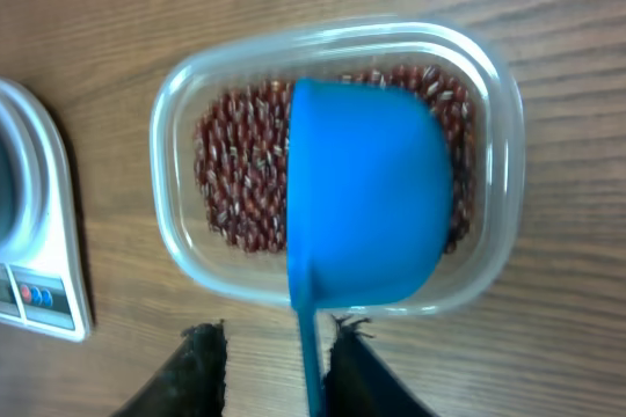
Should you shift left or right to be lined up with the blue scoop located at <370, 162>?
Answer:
The blue scoop located at <370, 162>? right.
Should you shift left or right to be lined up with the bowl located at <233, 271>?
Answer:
The bowl located at <233, 271>? left.
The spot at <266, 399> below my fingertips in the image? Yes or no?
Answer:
Yes.
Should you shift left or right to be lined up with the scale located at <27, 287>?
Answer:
The scale located at <27, 287>? left.
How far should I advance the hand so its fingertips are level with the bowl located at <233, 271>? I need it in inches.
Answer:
3.4 in forward.
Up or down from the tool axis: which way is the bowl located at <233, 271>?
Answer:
It's down in the gripper's frame.
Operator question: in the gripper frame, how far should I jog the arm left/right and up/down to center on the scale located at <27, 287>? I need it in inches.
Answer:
It's 9.1 in left and 5.3 in down.
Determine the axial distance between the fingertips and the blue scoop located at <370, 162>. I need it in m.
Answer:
Roughly 0.039 m.
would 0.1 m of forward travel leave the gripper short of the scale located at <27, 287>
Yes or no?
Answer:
yes
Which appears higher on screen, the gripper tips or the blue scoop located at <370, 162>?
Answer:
The blue scoop located at <370, 162> is higher in the picture.
